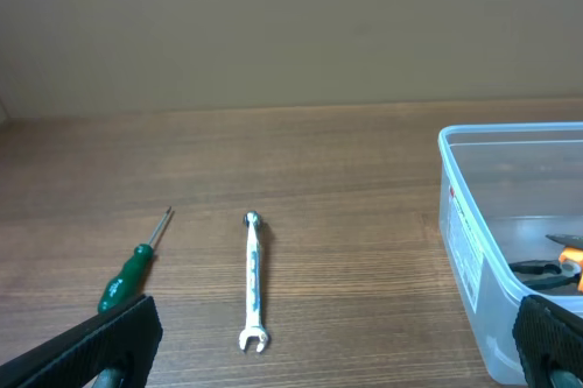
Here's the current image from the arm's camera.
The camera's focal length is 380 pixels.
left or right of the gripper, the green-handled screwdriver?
Left.
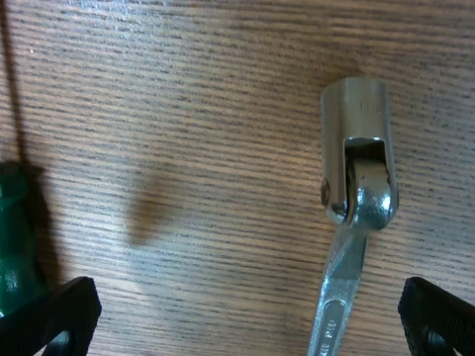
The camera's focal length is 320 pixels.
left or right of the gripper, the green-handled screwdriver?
Left.
